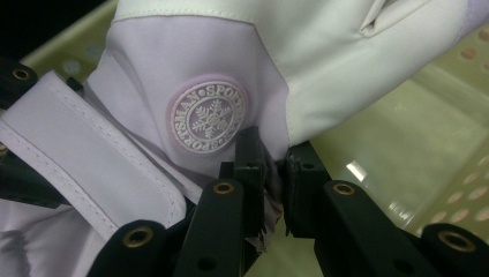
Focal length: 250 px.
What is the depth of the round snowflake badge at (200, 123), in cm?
8.5
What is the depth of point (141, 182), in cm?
7.8
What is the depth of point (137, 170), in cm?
7.9
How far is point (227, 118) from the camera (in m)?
0.086
